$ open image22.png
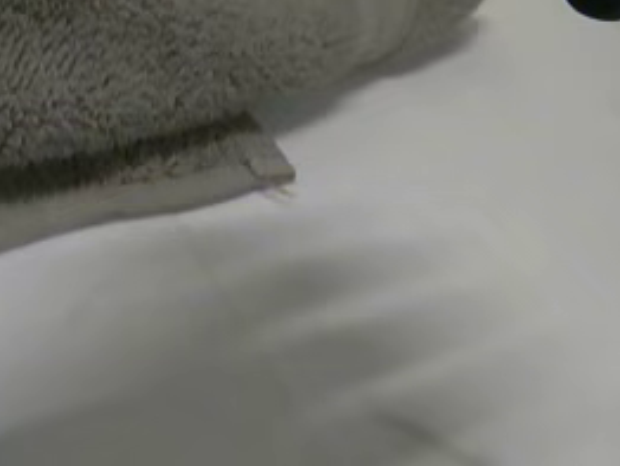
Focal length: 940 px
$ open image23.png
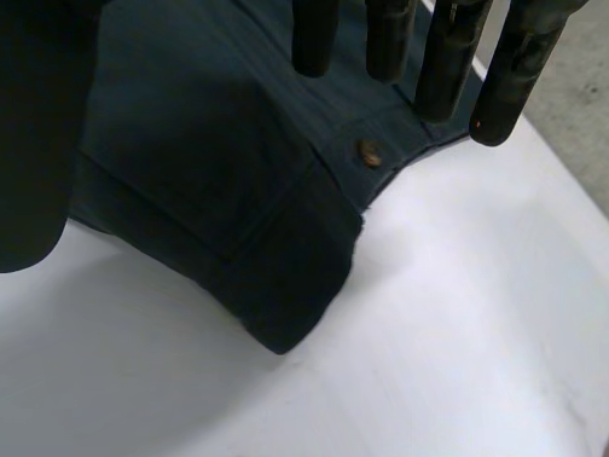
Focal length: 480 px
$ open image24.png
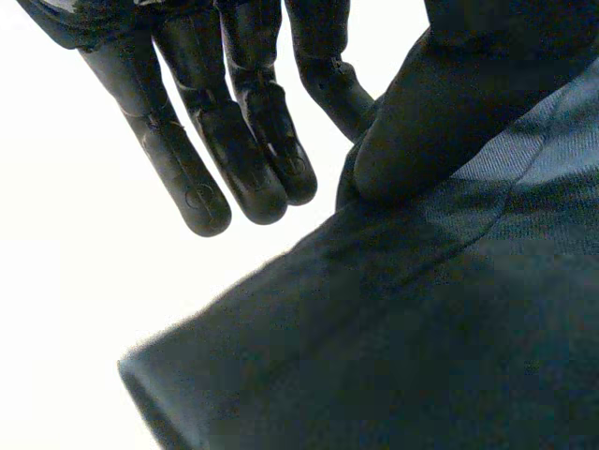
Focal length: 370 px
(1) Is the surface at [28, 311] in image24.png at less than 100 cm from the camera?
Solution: yes
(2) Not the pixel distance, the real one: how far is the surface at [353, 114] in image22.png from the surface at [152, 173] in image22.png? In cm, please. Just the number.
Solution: 9.7
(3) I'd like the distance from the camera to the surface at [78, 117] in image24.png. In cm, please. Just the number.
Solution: 61.7
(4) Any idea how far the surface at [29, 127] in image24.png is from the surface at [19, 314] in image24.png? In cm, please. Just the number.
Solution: 29.6
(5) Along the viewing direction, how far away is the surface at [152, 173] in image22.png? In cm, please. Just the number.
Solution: 25.5
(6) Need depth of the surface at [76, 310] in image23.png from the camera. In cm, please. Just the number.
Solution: 14.7
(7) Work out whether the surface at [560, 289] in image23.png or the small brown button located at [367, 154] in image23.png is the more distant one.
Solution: surface at [560, 289] in image23.png
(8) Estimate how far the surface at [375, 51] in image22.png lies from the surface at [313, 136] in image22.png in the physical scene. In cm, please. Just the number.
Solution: 5.3
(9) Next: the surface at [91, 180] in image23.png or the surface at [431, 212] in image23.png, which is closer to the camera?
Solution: surface at [91, 180] in image23.png
